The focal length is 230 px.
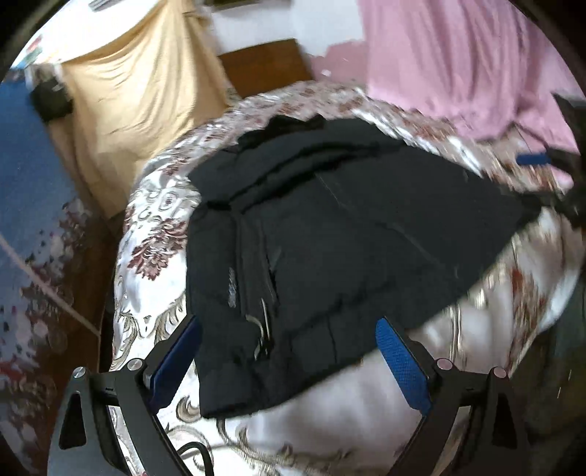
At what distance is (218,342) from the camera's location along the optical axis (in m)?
0.16

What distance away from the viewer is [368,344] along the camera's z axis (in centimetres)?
13.6

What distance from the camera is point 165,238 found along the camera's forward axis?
0.36 meters

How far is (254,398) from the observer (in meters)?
0.12

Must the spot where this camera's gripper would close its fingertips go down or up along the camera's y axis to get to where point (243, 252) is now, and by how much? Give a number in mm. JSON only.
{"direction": "up", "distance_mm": 39}

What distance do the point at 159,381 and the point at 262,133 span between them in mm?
562

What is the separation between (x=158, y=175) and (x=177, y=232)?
1.244ft

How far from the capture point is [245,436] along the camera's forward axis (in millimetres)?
110

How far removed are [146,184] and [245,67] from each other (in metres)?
1.48

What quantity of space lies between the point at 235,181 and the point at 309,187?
146 mm

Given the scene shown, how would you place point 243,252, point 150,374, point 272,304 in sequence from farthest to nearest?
point 243,252 > point 272,304 > point 150,374

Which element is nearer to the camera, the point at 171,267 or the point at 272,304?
the point at 272,304

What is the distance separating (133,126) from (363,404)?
153.8cm

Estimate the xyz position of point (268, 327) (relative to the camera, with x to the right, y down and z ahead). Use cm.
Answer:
(-1.7, 5.8, 17.5)

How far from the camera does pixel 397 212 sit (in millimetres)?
240

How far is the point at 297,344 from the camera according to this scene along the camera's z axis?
14.9 cm

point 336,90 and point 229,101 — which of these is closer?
point 336,90

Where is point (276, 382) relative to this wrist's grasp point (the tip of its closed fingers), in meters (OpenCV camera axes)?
(-0.008, 0.050, 0.003)

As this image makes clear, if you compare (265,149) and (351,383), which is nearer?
(351,383)

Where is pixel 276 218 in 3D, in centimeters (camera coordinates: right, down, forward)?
(-2.0, -5.4, 32.6)

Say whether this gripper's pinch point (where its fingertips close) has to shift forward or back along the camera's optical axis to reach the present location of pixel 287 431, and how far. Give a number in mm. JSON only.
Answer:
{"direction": "back", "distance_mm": 21}

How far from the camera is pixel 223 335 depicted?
17.3 cm

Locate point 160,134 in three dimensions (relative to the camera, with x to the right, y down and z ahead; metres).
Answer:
(-0.764, -0.714, 1.029)

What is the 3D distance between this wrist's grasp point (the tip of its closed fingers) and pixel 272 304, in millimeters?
69

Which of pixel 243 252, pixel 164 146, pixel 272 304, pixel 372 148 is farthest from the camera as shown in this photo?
pixel 164 146

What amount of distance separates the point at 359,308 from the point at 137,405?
0.481ft

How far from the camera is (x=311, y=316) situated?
159 mm
